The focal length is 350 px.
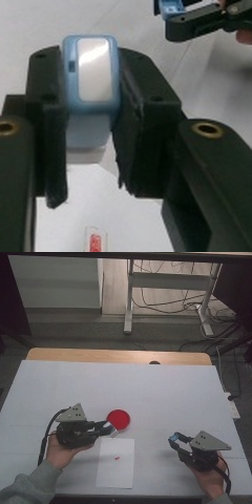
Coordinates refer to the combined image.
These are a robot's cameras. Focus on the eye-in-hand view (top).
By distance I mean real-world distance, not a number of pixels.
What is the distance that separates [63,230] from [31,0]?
0.243 m

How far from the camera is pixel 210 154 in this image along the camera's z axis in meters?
0.074

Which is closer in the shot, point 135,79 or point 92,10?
point 135,79

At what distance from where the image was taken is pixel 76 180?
9.16 inches

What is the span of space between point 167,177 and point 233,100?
0.906 feet

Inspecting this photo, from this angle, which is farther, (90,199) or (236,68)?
(236,68)

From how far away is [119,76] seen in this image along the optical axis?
0.103m

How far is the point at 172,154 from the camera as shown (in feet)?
0.283

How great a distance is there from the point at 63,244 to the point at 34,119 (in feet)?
0.460

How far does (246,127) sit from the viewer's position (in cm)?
33.1

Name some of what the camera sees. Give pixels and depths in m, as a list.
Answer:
- blue stamp [88,88]: 0.100 m

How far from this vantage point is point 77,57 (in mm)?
103

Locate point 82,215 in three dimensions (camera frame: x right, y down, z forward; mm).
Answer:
(-28, 56, 219)

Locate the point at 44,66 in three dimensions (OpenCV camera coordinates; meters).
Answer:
(-0.024, -0.017, 0.099)

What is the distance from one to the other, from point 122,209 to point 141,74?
151 millimetres

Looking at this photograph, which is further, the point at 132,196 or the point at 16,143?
the point at 132,196

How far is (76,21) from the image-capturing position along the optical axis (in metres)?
0.347

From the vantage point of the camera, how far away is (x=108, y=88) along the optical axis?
0.101 metres
